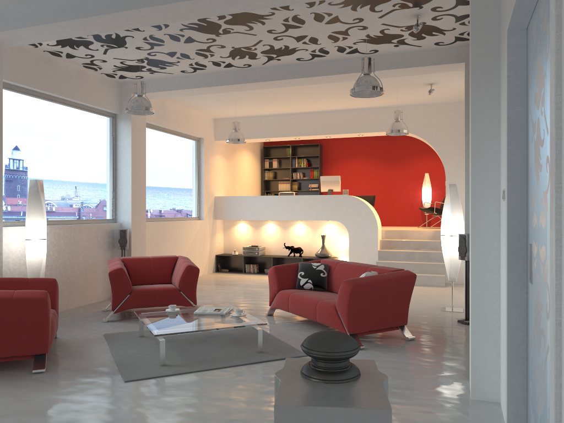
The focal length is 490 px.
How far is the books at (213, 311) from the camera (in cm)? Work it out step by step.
Edges: (195, 310), (230, 311)
Actual span ≈ 38.8 cm
Span in pixels = √((230 - 195)² + (311 - 310)²) = 35 px
Depth = focal length · actual span / span in pixels = 490 · 38.8 / 35 = 543.2 cm
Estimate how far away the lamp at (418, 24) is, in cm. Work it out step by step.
Edges: (419, 16), (413, 30)
Actual span ≈ 16.4 cm
Span in pixels = √((419 - 413)² + (30 - 16)²) = 15 px
Depth = focal length · actual span / span in pixels = 490 · 16.4 / 15 = 535.7 cm
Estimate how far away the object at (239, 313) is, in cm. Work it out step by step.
Edges: (230, 314), (245, 311)
Actual span ≈ 15.9 cm
Span in pixels = √((245 - 230)² + (314 - 311)²) = 15 px
Depth = focal length · actual span / span in pixels = 490 · 15.9 / 15 = 519.4 cm
